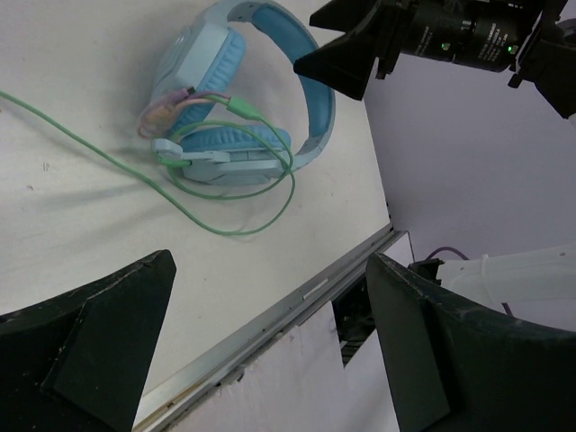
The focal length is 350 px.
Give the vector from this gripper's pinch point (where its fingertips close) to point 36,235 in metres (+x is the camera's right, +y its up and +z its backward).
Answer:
(-0.172, 0.005, -0.103)

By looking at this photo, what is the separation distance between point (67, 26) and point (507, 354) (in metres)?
0.36

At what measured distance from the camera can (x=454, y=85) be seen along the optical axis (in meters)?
0.72

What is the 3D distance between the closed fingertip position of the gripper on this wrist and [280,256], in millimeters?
324

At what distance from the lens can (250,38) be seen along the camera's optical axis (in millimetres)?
477

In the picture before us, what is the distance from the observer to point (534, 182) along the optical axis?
68.8 centimetres

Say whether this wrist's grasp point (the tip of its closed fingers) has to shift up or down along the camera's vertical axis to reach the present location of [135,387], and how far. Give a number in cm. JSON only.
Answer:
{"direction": "down", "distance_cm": 3.8}

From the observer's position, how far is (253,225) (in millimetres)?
437

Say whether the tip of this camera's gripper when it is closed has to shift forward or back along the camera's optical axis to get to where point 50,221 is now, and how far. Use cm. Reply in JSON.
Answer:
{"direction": "forward", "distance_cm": 11.2}

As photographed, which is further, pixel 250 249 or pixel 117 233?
pixel 250 249

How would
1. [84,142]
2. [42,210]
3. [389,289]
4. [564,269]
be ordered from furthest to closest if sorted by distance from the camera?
[564,269] > [84,142] > [42,210] > [389,289]

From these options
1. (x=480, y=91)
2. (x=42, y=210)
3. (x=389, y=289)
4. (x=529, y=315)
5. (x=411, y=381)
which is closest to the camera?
(x=411, y=381)

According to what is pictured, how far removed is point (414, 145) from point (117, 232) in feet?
2.25

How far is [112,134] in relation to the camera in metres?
0.31

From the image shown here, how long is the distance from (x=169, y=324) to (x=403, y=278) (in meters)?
0.27

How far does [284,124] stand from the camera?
0.52 metres

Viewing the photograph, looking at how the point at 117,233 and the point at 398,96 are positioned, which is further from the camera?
the point at 398,96

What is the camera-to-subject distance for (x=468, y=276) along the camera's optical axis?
505 millimetres

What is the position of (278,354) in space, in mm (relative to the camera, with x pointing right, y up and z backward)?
(-3, -168, -441)

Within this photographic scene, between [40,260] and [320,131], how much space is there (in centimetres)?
30.2

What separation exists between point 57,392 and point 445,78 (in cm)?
83.0

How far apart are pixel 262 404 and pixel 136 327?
34.7cm

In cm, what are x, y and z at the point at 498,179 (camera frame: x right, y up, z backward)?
(44.8, 8.2, -72.3)

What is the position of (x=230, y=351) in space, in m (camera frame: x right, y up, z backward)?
(-0.055, -0.145, -0.387)

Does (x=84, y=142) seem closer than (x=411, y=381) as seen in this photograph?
No

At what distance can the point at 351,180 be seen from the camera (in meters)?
0.66

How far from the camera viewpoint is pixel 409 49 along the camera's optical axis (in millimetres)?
341
